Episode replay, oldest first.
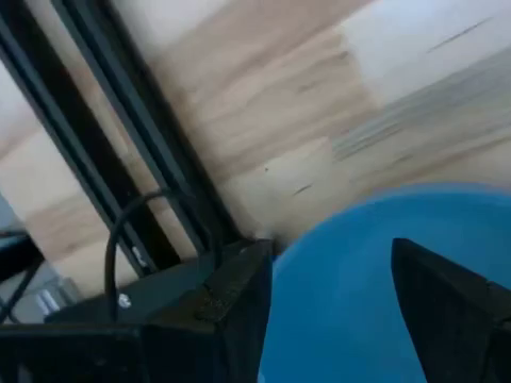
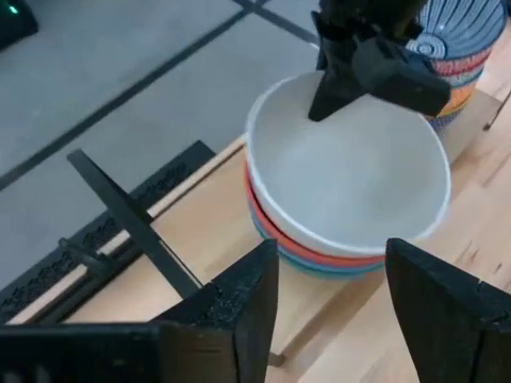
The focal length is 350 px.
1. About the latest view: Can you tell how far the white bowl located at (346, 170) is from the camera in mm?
The white bowl located at (346, 170) sits about 320 mm away.
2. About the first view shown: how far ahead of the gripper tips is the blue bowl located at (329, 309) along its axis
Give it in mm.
About 64 mm, forward only.
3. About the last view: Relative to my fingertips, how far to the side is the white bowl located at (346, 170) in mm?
About 31 mm to the right, I think.
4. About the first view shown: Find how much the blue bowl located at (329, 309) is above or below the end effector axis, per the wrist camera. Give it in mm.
Move 71 mm down.
